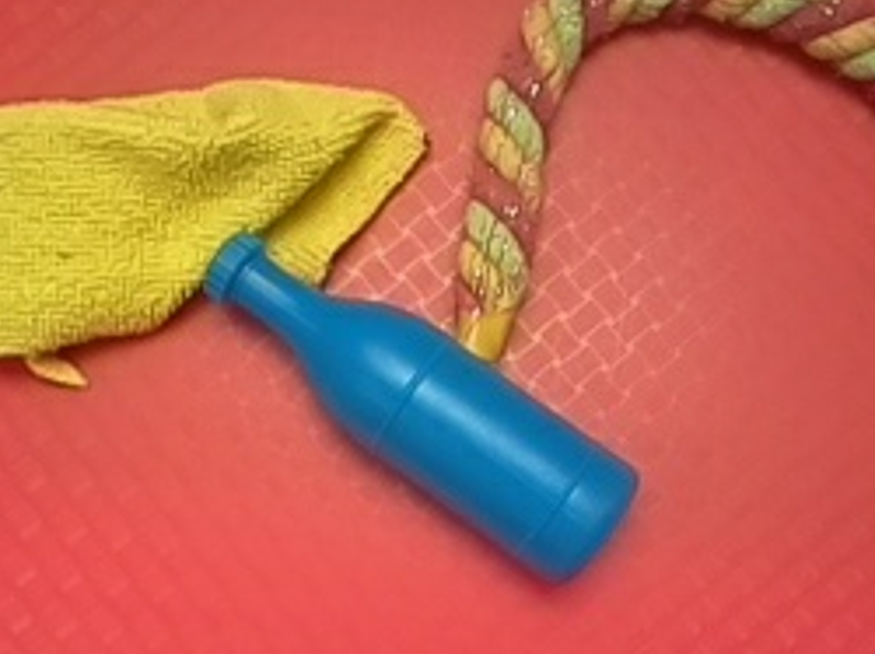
If the hand sits mid-frame, which side of it, left or right, has less room to spare because of the yellow woven cloth at (96, 215)? Answer in JSON. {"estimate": "left"}
Suppose the planner flips the frame vertically. Which side, left or right, holds the yellow woven cloth at (96, 215)? Answer in JSON. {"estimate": "left"}
